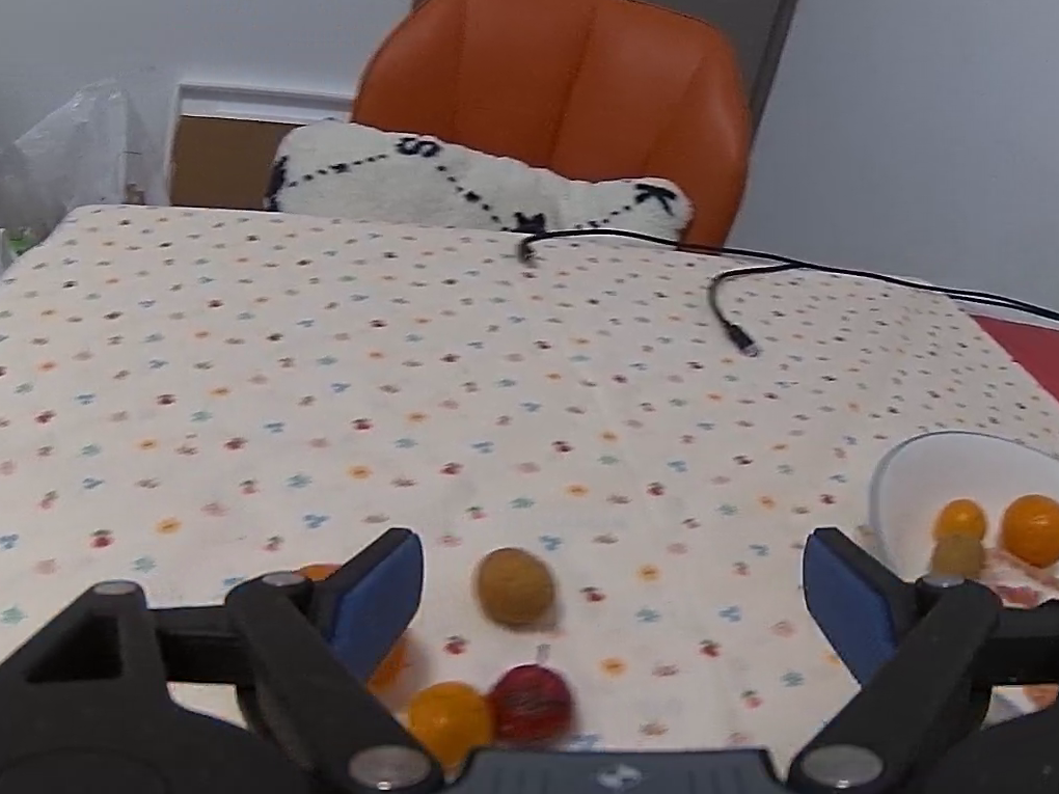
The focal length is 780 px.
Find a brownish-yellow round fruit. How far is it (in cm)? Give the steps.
Location: (514, 583)
Opposite edges: (474, 588), (555, 588)
Span in pixels = 555 - 474 = 81 px
Actual span ~ 2.6 cm
Depth = focal length * actual span / span in pixels = 780 * 2.6 / 81 = 25.0 cm
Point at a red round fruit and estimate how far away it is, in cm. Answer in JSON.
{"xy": [534, 701], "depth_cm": 20.5}
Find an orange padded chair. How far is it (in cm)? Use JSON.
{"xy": [563, 88], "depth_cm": 92.6}
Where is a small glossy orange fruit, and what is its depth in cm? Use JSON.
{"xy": [446, 719], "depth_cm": 18.9}
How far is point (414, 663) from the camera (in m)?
0.22
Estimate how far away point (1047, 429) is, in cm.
49.1
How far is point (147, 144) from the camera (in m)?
1.33
